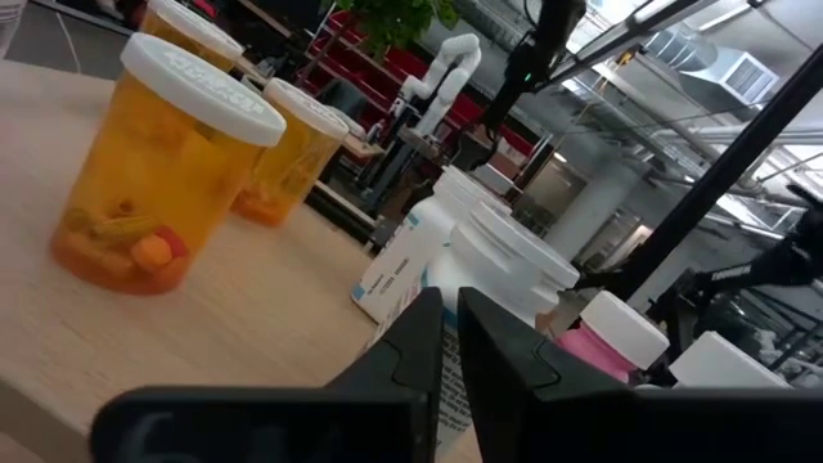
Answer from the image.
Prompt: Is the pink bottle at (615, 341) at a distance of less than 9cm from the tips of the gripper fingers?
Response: no

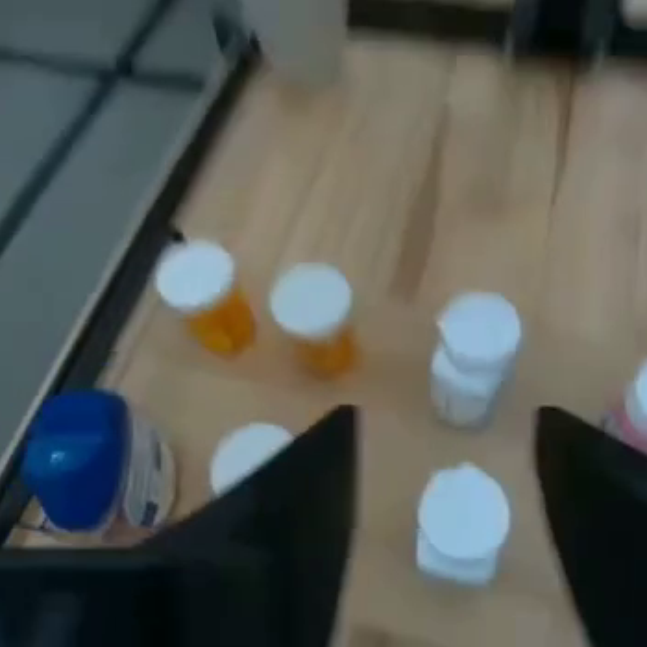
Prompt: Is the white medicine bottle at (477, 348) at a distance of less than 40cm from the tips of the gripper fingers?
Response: yes

